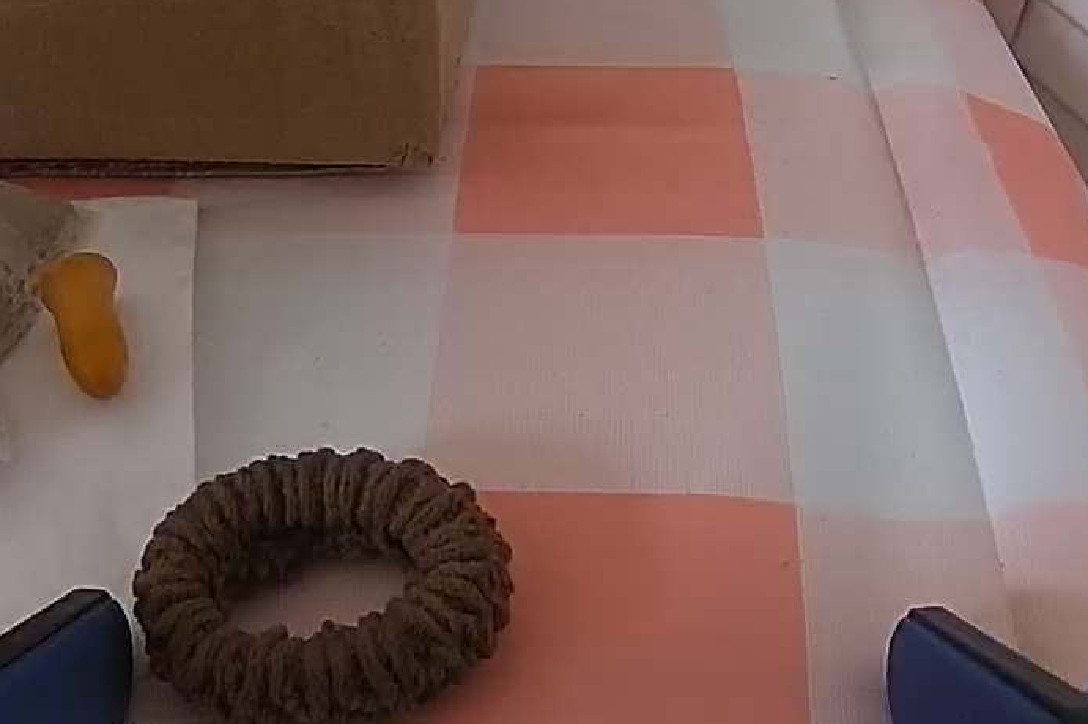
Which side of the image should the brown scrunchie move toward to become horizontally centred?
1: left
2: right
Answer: 2
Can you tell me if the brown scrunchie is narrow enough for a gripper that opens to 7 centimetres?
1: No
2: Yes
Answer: 2
